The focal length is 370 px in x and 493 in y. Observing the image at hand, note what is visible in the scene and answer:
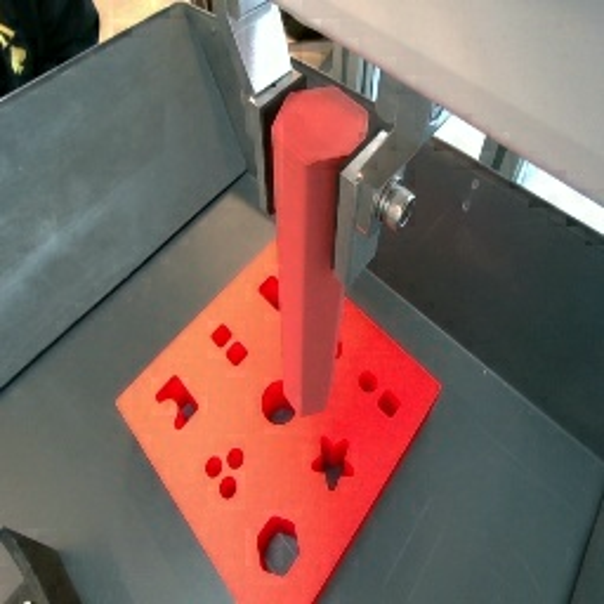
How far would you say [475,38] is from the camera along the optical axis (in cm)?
6.4

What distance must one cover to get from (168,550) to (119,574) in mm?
46

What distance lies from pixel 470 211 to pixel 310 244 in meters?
0.27

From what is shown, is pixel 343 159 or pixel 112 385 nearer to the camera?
pixel 343 159

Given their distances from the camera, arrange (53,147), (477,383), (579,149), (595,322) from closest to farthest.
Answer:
(579,149), (595,322), (477,383), (53,147)

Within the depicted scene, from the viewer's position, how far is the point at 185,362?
0.38 metres

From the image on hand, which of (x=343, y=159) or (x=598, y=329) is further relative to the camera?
(x=598, y=329)

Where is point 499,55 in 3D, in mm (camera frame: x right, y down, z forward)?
(35, -32, 63)

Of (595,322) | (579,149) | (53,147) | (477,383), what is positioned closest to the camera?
(579,149)

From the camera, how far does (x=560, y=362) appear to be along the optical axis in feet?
1.15

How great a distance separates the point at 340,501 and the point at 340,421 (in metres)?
0.06

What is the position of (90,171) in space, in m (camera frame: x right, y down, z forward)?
(-0.267, -0.128, 0.477)

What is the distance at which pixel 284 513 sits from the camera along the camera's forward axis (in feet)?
1.02

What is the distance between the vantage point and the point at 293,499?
0.32 metres

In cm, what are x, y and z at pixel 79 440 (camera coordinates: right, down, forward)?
(-23.6, 11.3, 39.8)

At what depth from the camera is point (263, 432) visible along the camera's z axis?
344 mm

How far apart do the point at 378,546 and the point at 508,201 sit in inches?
10.23

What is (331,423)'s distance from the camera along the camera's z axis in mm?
346

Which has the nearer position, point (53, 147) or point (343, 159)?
point (343, 159)

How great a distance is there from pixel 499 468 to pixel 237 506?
262 mm

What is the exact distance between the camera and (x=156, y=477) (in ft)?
1.24

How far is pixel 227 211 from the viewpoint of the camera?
0.55m

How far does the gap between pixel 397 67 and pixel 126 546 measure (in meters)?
0.39
